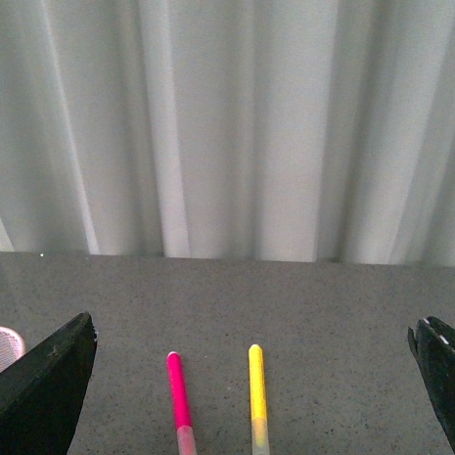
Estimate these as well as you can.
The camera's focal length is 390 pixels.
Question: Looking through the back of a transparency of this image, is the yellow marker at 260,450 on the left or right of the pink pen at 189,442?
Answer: Left.

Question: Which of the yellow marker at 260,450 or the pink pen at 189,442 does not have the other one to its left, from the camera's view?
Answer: The pink pen.

